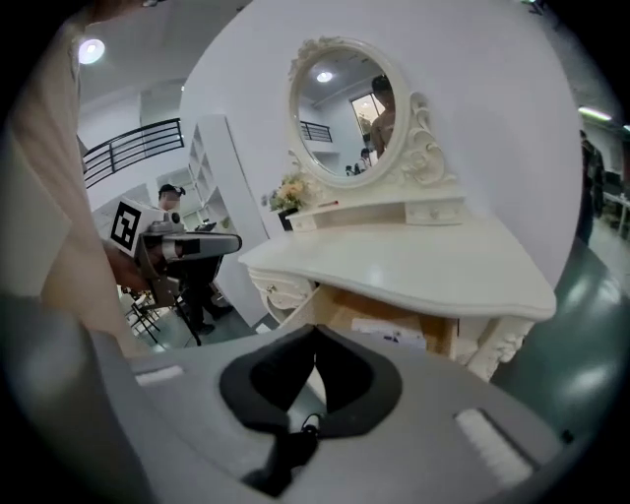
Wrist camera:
Using depth, how far is point column 224, row 223 from point column 332, row 159 in cm?
Roughly 156.5 centimetres
Depth estimate for point column 224, row 223, please. Measure in cm.
Roughly 164.6 centimetres
Looking at this photo, what's the depth of point column 332, row 159 in cm?
Roughly 63.0 centimetres
Depth to point column 260, row 276, please. Measure in cm.
Roughly 56.3 centimetres
Would you say point column 394, row 176 is behind point column 316, row 323, depth-wise, from the camera's view?
Yes
